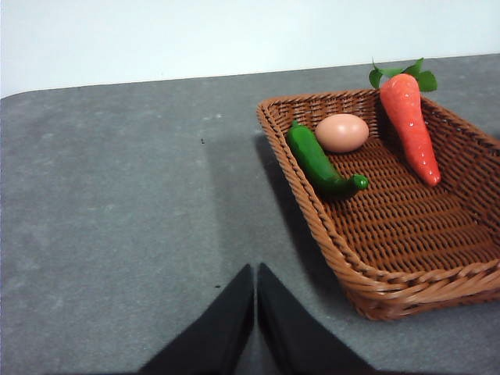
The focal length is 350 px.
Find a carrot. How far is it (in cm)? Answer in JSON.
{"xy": [410, 126], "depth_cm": 37.0}
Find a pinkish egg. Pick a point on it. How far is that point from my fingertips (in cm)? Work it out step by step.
Where the fingertips would meet: at (258, 273), depth ≈ 12.3 cm
Pinkish egg: at (343, 131), depth ≈ 38.5 cm
Forward = object depth - fingertip depth = 38.5 - 12.3 = 26.2 cm
Right of the fingertips ≈ 9.4 cm
Down from the fingertips ≈ -9.1 cm
Distance = sqrt(forward^2 + right^2 + down^2) = sqrt(26.2^2 + 9.4^2 + (-9.1)^2) = 29.3 cm
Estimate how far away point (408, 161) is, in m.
0.367
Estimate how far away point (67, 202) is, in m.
0.362
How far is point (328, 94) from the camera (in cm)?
42.5
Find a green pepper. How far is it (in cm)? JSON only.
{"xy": [319, 162], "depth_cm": 34.1}
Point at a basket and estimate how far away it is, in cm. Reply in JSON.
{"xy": [312, 226], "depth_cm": 22.8}
